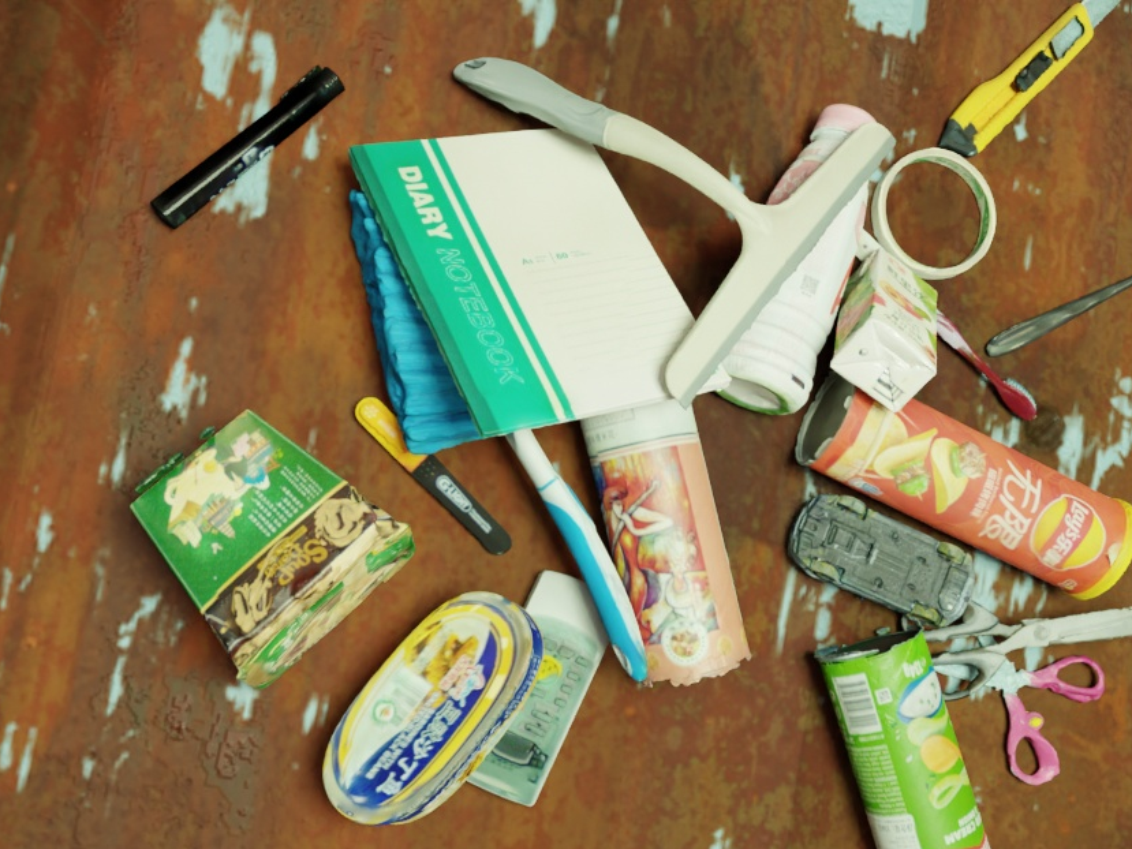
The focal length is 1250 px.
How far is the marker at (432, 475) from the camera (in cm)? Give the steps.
Edges: (358, 401), (508, 550)
Physical span across the line of sight ≈ 12.6 cm
Span in pixels = √((508 - 358)² + (550 - 401)²) = 211 px
Distance from the camera = focal length × physical span / span in pixels = 1250 × 12.6 / 211 = 74.6 cm
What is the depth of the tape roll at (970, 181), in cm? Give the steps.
Edges: (934, 147), (934, 280)
Physical span across the line of sight ≈ 8.9 cm
Span in pixels = 280 - 147 = 133 px
Distance from the camera = focal length × physical span / span in pixels = 1250 × 8.9 / 133 = 83.6 cm
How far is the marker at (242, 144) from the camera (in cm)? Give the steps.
Edges: (159, 218), (336, 73)
Physical span across the line of sight ≈ 13.2 cm
Span in pixels = √((336 - 159)² + (218 - 73)²) = 229 px
Distance from the camera = focal length × physical span / span in pixels = 1250 × 13.2 / 229 = 72.1 cm
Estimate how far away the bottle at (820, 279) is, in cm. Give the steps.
Edges: (844, 103), (759, 412)
Physical span across the line of sight ≈ 20.1 cm
Span in pixels = √((844 - 759)² + (412 - 103)²) = 320 px
Distance from the camera = focal length × physical span / span in pixels = 1250 × 20.1 / 320 = 78.5 cm
